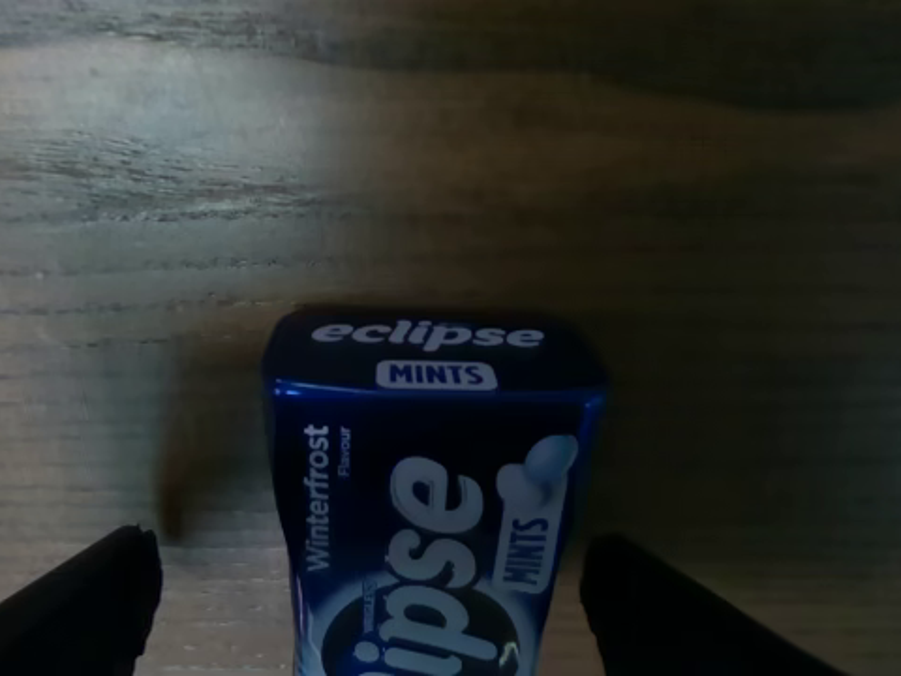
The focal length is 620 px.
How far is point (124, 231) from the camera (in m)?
0.08
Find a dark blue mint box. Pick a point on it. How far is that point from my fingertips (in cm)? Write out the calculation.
Where the fingertips would meet: at (379, 532), depth ~ 9.9 cm
Dark blue mint box: at (438, 404), depth ~ 6.5 cm
Forward = object depth - fingertip depth = 6.5 - 9.9 = -3.4 cm
Right of the fingertips ~ 0.6 cm
Down from the fingertips ~ -2.4 cm
Total distance = sqrt(forward**2 + right**2 + down**2) = sqrt((-3.4)**2 + 0.6**2 + (-2.4)**2) = 4.2 cm
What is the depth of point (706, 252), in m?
0.08
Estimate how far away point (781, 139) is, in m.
0.08
